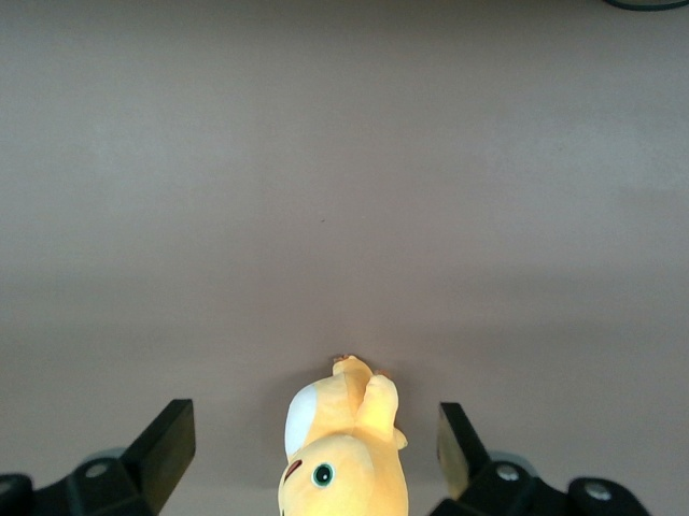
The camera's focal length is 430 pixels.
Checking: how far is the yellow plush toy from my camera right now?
~44.5 cm.
